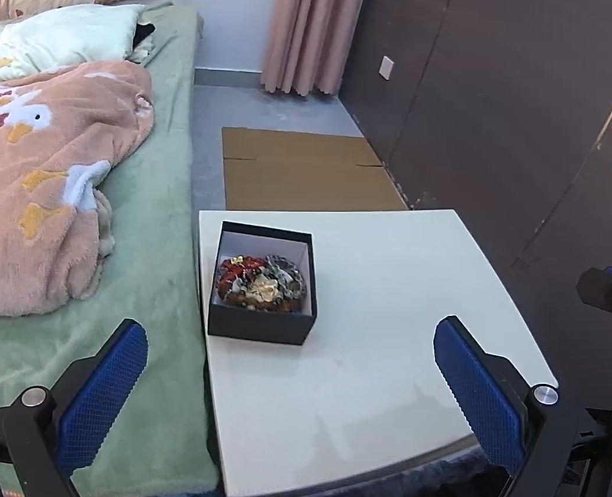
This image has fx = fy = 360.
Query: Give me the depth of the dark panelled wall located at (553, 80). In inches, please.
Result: Estimated at 27.0 inches.
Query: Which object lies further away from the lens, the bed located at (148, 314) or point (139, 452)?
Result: The bed located at (148, 314) is further away.
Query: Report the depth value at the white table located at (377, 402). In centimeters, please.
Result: I'd say 35.9 centimeters.
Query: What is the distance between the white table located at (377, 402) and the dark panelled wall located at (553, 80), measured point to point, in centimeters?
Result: It's about 86.9 centimeters.
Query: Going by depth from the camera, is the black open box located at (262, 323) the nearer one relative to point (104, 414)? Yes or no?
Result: no
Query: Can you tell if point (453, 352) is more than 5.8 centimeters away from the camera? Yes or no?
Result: yes
